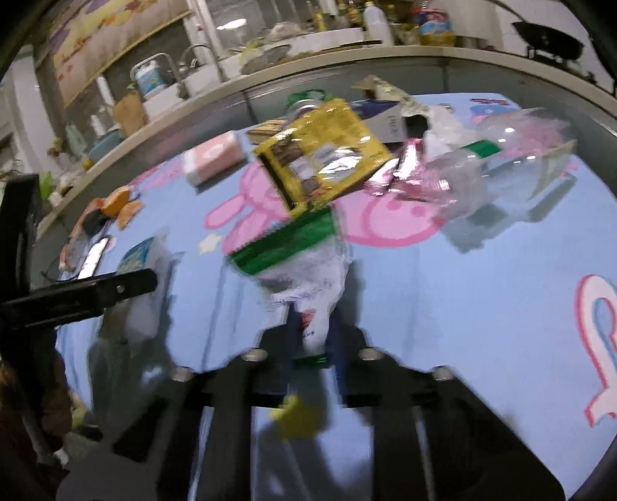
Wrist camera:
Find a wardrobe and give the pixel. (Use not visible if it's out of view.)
not visible
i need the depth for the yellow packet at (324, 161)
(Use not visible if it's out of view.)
0.198 meters
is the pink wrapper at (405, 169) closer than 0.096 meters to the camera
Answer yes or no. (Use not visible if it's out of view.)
No
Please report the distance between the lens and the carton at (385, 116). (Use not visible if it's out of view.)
0.198 meters
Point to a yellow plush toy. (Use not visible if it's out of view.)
not visible
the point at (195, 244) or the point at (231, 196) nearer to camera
The point at (195, 244)
